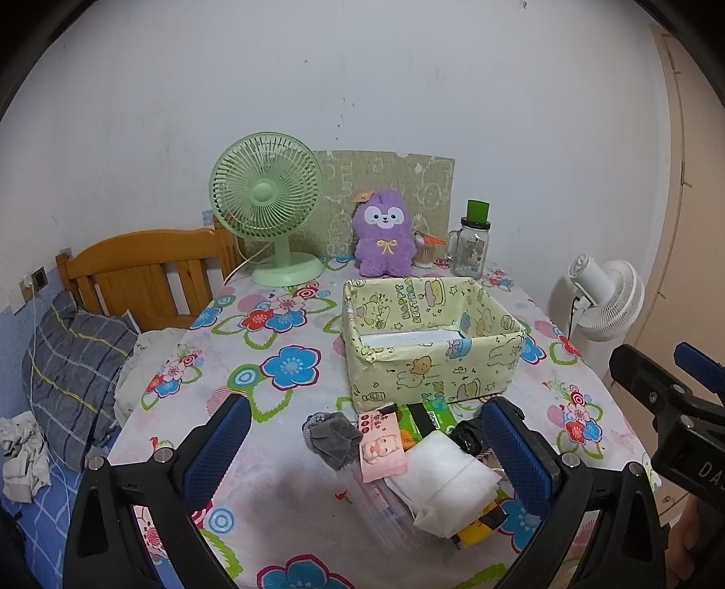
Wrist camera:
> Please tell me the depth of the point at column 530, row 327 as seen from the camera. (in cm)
46.6 centimetres
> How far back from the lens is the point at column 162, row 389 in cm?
31.0 centimetres
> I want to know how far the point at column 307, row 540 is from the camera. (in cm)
18.0 centimetres
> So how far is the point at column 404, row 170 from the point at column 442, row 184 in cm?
10.6 centimetres
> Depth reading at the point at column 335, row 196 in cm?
66.5 centimetres
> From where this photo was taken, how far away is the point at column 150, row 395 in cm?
29.5 centimetres
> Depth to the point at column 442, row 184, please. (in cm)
65.4 centimetres
